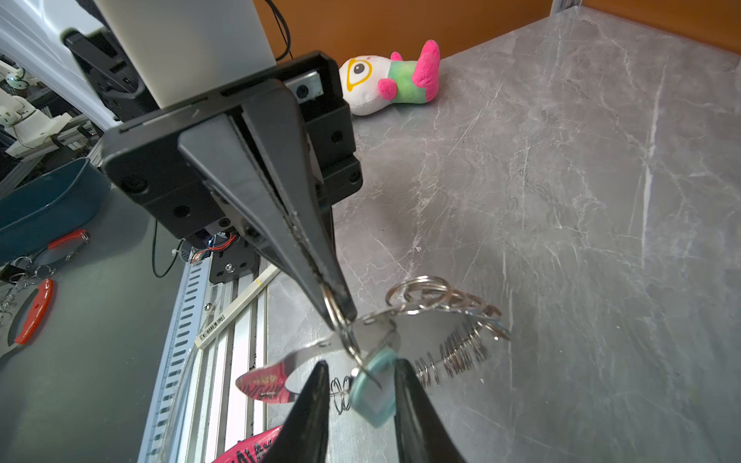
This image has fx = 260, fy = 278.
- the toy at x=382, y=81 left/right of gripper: right
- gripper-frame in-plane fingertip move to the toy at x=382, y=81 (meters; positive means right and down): 0.029, -0.097
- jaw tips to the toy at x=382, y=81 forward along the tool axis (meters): 0.423
